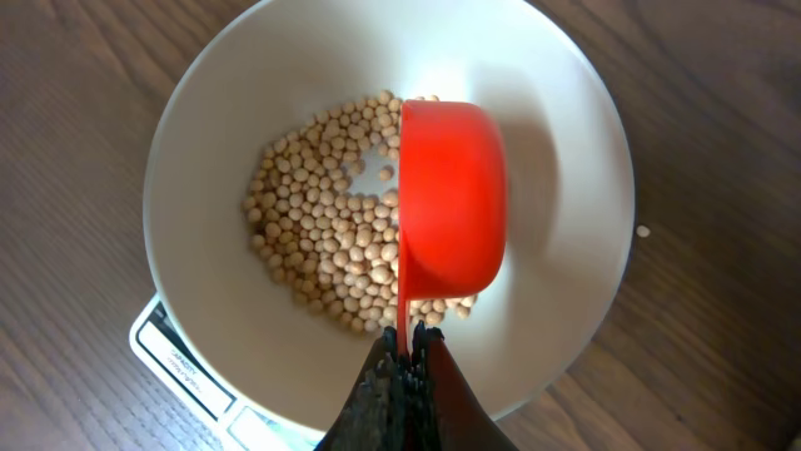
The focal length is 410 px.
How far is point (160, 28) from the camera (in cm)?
27.0
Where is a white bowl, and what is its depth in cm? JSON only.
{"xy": [307, 54], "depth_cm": 17.4}
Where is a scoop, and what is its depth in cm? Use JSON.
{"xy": [452, 182], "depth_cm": 9.7}
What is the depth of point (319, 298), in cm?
19.1
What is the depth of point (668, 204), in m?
0.232
